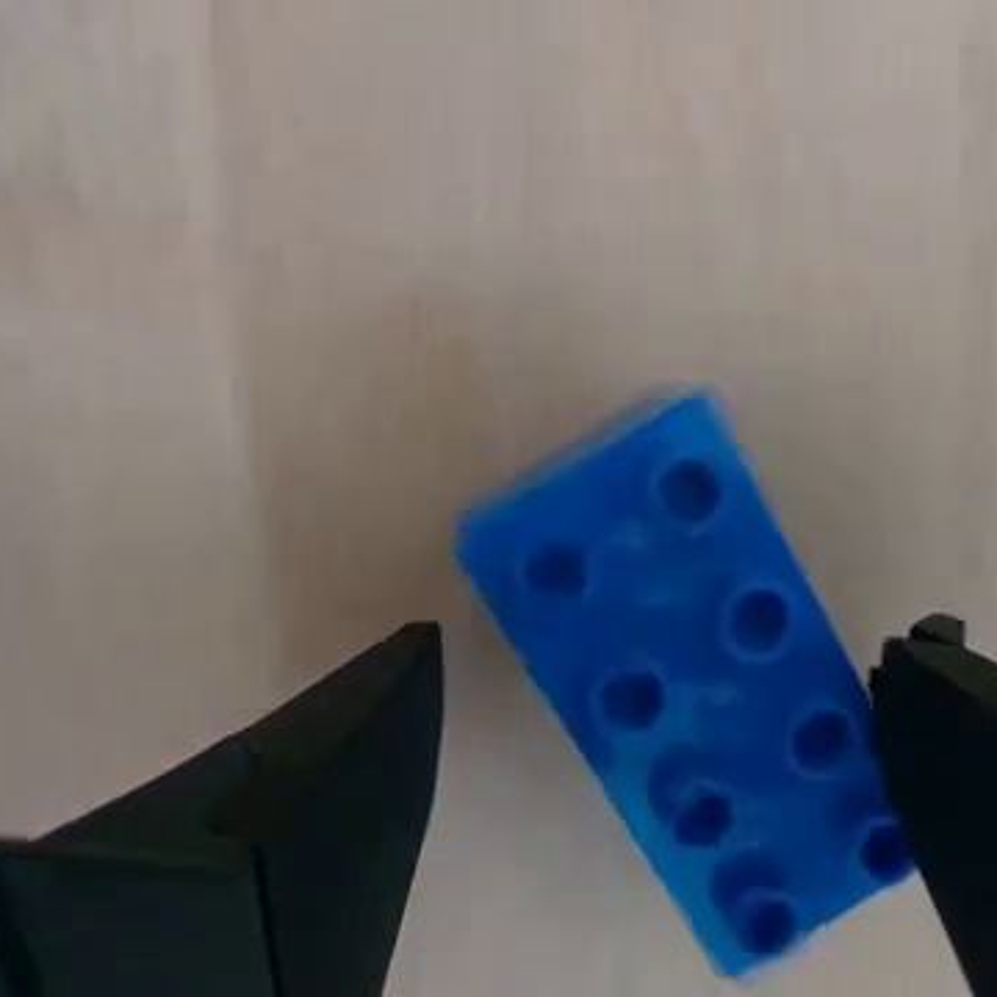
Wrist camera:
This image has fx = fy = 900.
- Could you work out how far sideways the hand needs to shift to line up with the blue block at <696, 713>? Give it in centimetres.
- 0.4 centimeters to the right
